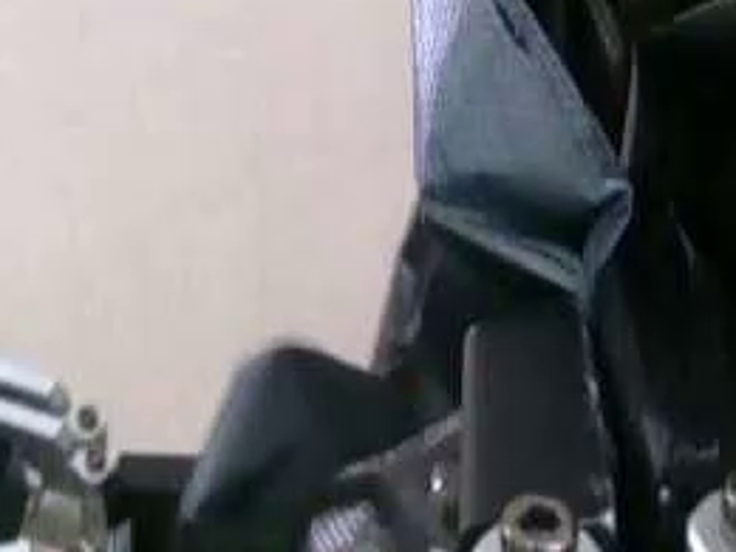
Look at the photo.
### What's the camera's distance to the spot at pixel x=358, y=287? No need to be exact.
41 cm.

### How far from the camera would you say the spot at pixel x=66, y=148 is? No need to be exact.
50 cm.

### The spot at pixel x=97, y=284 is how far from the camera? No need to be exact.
50 cm.

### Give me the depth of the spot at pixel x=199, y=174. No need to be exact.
45 cm.

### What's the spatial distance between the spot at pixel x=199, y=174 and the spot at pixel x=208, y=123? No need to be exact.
2 cm.

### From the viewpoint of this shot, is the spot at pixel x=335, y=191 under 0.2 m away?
No.

